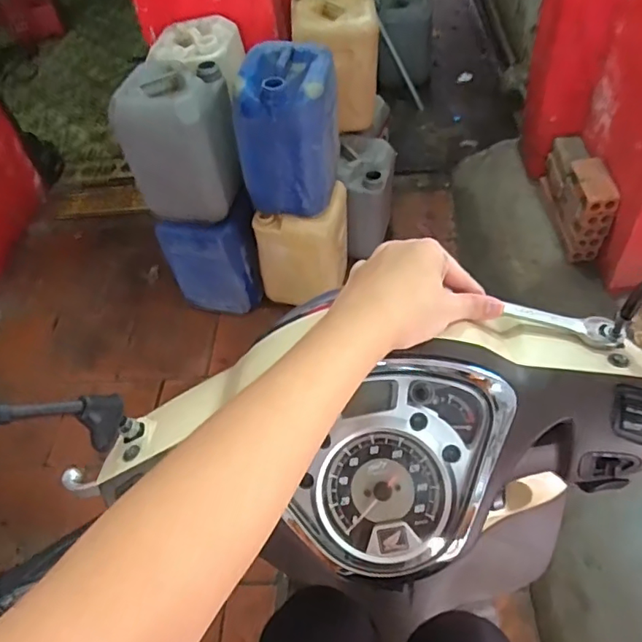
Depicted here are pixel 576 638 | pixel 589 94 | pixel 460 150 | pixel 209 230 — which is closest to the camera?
pixel 576 638

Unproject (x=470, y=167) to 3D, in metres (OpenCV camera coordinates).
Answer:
(0.642, -0.658, 2.277)

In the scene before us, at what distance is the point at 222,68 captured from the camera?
1523 millimetres

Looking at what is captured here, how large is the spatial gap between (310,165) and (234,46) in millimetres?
505

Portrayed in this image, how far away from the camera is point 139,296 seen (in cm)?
191.0

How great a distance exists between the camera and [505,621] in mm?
1196

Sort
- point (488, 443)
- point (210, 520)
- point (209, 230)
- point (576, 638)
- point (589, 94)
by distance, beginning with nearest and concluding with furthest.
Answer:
point (210, 520) → point (488, 443) → point (576, 638) → point (209, 230) → point (589, 94)

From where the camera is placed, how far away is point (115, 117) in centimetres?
141.2

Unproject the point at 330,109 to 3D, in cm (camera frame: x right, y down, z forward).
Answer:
(2.4, -55.6, 139.9)

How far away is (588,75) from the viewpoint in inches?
70.89

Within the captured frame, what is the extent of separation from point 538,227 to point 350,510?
188.0 cm

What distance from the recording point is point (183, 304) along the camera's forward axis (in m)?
1.85

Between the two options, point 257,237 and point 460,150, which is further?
point 460,150

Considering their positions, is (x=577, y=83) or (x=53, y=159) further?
(x=53, y=159)

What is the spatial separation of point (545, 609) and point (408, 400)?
110.5cm

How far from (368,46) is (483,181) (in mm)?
789

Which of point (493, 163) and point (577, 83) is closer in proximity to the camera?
point (577, 83)

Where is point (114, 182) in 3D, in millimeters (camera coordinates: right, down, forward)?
(-1019, -683, 2627)

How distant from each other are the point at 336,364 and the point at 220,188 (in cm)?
129.7

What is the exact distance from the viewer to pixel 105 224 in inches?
86.27

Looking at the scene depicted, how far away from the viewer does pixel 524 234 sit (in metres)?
2.04

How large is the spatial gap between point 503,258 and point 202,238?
1138 mm

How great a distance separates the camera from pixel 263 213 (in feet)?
5.20
